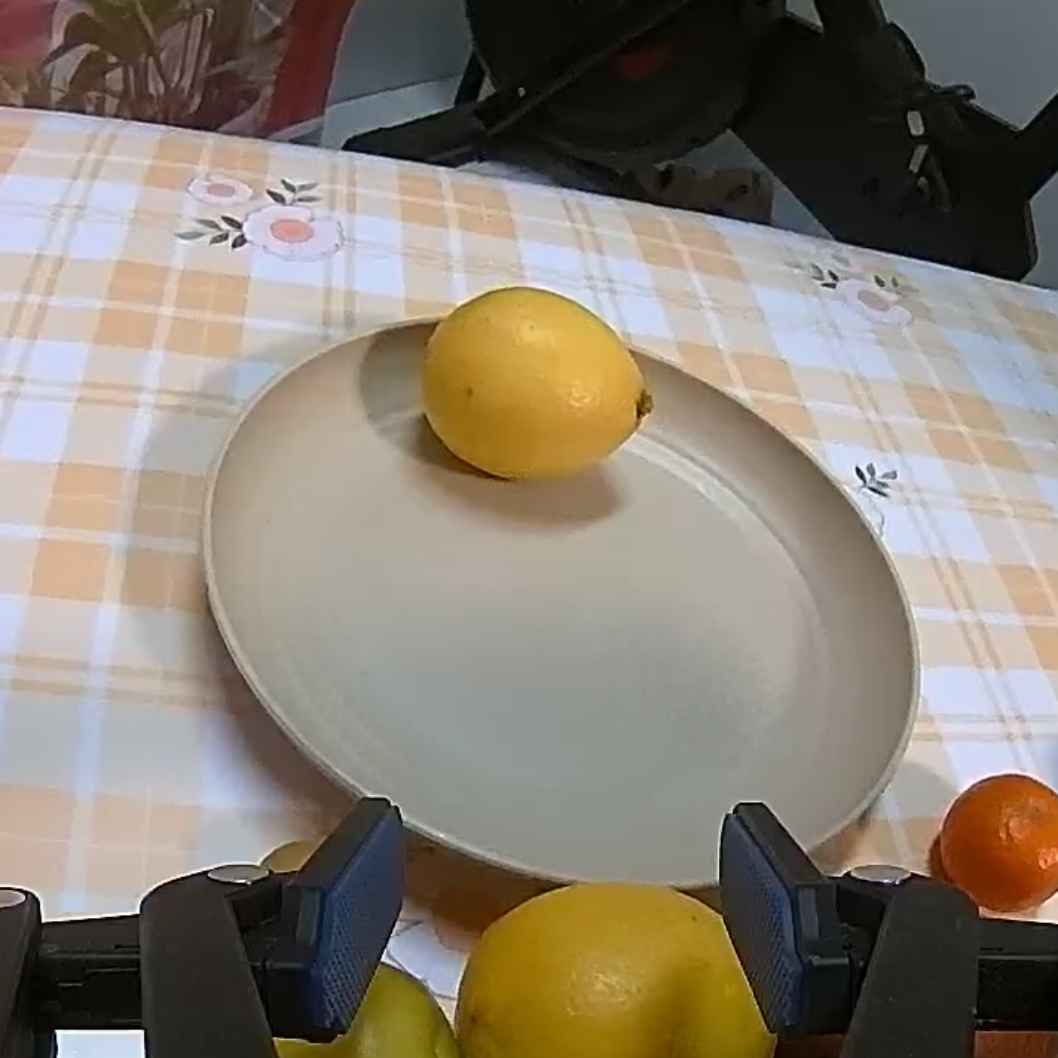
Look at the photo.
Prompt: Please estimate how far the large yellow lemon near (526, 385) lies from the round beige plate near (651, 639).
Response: approximately 7.8 centimetres

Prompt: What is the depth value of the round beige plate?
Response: approximately 30.9 centimetres

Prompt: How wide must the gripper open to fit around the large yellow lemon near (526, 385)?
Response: approximately 5.7 centimetres

